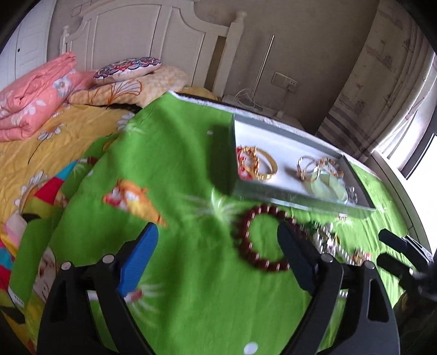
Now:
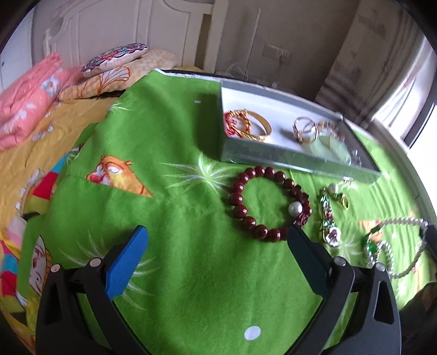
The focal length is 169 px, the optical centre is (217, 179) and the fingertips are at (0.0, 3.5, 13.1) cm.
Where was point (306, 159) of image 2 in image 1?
[306, 198]
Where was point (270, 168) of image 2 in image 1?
[274, 207]
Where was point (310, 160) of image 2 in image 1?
[310, 199]
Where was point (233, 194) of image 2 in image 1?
[241, 229]
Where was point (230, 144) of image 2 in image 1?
[240, 183]
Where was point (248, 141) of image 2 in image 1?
[256, 181]
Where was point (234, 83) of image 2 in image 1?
[245, 116]
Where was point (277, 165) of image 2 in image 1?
[280, 204]
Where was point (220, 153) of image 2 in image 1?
[230, 189]
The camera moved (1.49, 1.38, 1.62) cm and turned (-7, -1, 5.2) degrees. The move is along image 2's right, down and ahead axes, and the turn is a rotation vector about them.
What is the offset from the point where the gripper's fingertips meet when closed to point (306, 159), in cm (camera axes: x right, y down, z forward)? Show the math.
Same point in image 1: (306, 198)
Lens distortion: too large to triangulate
Depth by eye ≈ 16.6 cm
Right of the camera ≈ 9.7 cm
Down from the camera ≈ -2.3 cm
From the fingertips = (right, down, depth) - fingertips = (9.7, -2.3, 16.6) - (0.0, 3.5, 13.1) = (9.7, -5.8, 3.5) cm
Is that point where the fingertips would close? no
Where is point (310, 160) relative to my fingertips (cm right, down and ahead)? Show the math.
Same point in image 1: (310, 199)
Lens distortion: too large to triangulate
Depth by eye ≈ 16.7 cm
Right of the camera ≈ 10.4 cm
Down from the camera ≈ -2.2 cm
From the fingertips = (right, down, depth) - fingertips = (10.4, -2.2, 16.7) - (0.0, 3.5, 13.1) = (10.4, -5.7, 3.6) cm
Is that point where the fingertips would close? no
